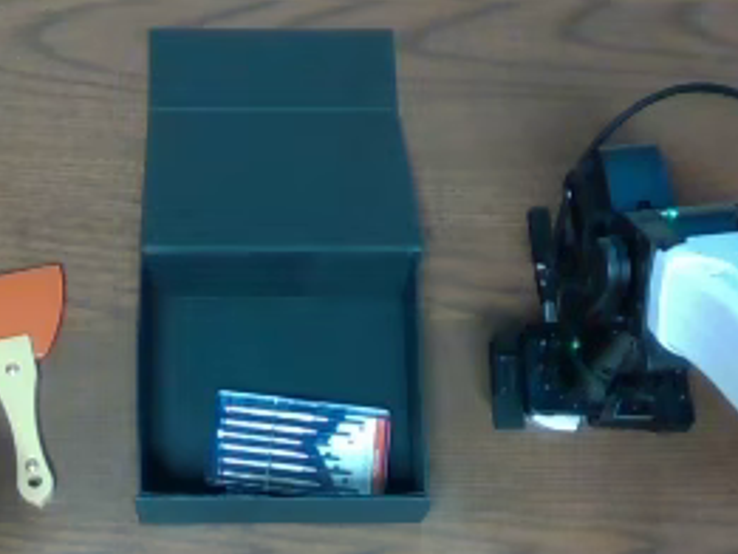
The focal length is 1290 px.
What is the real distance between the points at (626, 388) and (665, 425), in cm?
7.0
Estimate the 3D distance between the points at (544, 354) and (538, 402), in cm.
3.5
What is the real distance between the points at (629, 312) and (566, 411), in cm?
14.6
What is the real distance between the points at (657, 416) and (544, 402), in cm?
7.6
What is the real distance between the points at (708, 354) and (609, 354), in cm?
14.9
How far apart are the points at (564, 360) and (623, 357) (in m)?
0.071
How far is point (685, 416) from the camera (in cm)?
86.8
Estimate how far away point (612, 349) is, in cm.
77.5
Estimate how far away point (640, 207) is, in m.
0.759
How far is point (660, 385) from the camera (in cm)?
85.3
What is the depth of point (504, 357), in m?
0.878
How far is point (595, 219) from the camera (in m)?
0.784
